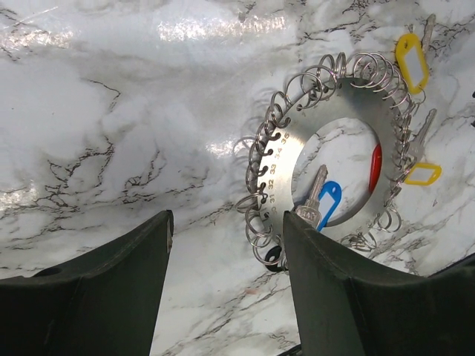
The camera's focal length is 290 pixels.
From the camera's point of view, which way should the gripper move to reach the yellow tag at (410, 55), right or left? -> right
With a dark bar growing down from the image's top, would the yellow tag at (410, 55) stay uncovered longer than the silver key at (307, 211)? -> no
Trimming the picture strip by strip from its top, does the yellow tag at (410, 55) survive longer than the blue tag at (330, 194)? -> no
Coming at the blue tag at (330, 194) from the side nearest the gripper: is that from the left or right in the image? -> left
